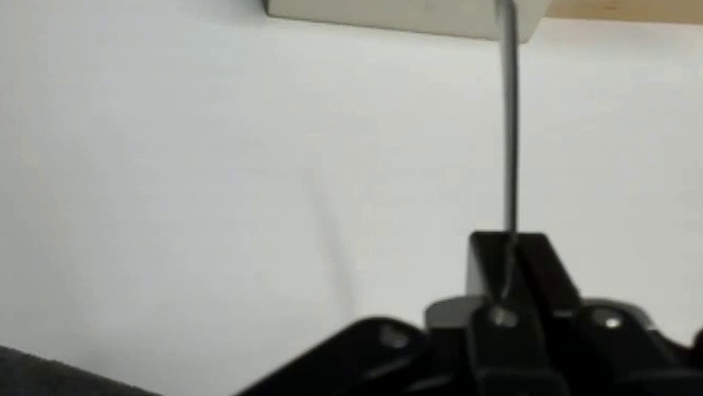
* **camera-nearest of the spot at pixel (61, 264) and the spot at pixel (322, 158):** The spot at pixel (61, 264).
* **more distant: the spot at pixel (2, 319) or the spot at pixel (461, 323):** The spot at pixel (2, 319).
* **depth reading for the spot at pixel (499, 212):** 0.324 m.
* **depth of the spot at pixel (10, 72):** 0.313 m.
